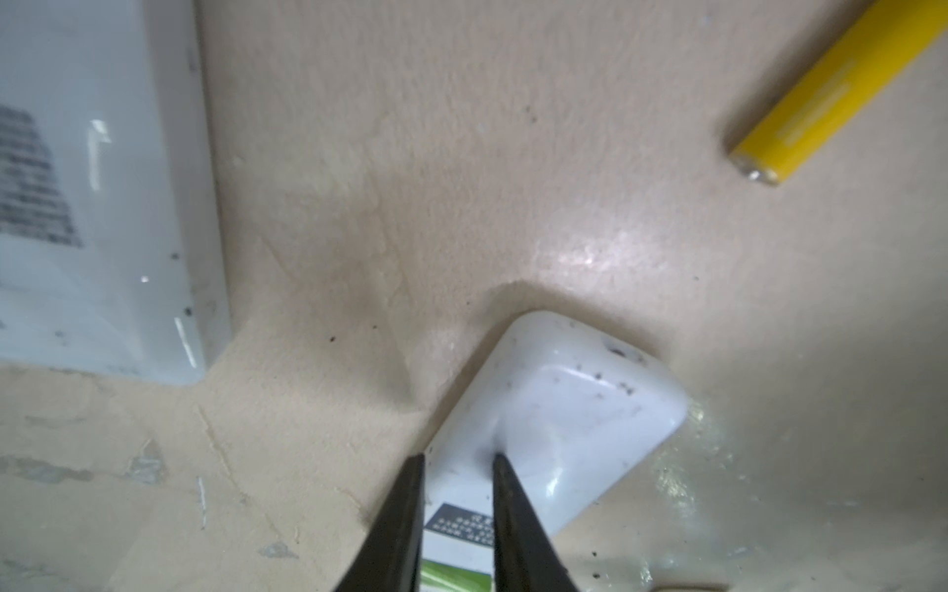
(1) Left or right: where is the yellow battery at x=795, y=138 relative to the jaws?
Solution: right
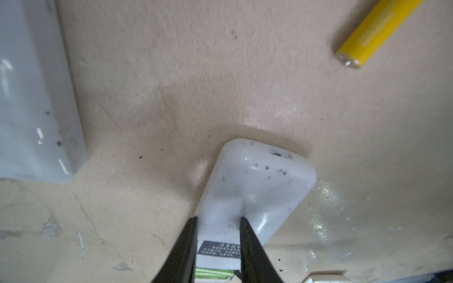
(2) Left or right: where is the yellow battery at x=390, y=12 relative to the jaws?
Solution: right
